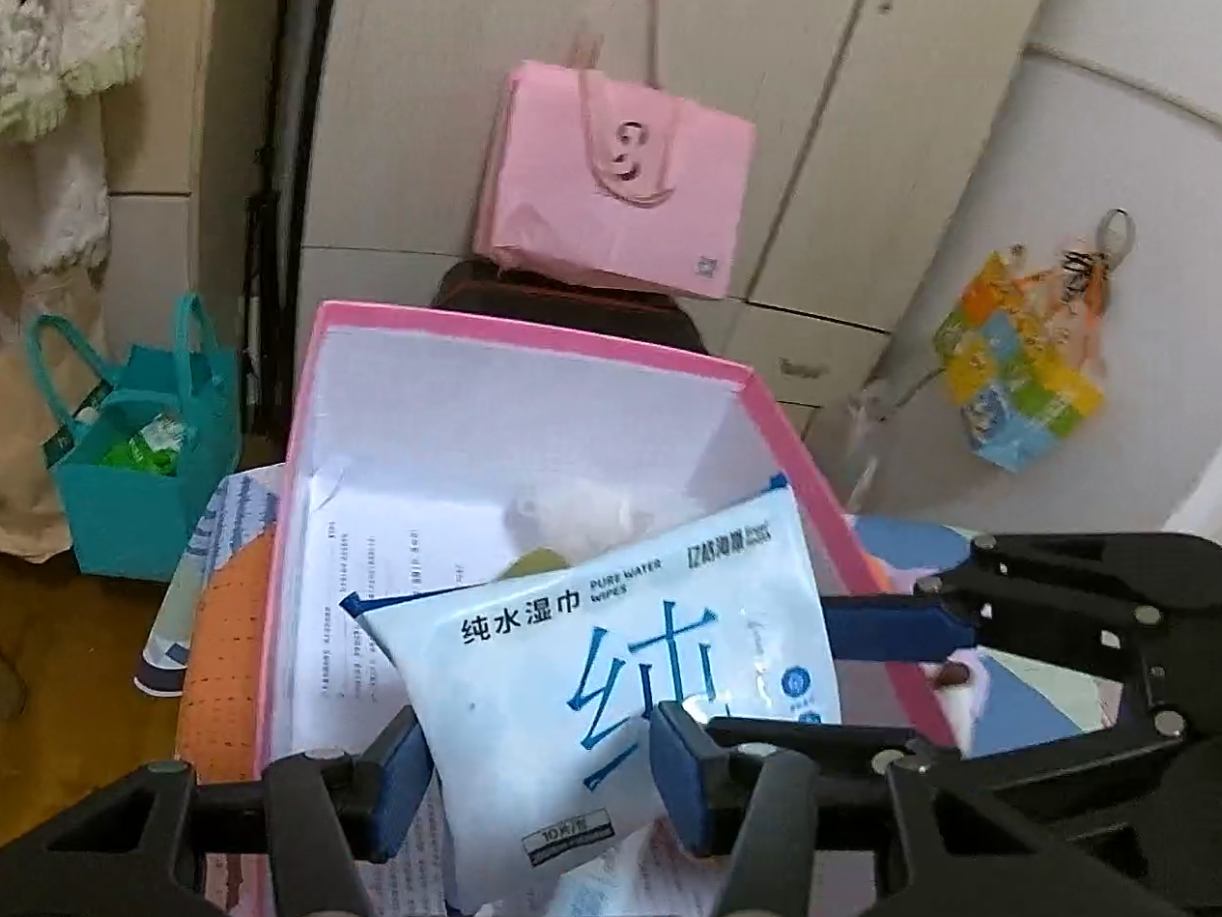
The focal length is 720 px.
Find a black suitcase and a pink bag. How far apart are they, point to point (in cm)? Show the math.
Black suitcase: pixel (472, 290), depth ≈ 85.2 cm
Pink bag: pixel (612, 185), depth ≈ 79.8 cm
Offset across the image ≈ 21.2 cm
Depth offset = 85.2 − 79.8 = 5.4 cm
Total distance = √(offset across the image² + depth offset²) = √(21.2² + 5.4²) = 21.9 cm
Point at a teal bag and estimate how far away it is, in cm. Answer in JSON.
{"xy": [129, 521], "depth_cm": 77.5}
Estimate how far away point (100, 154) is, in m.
0.780
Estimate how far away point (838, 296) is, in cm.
112.2
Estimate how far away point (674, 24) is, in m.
0.743
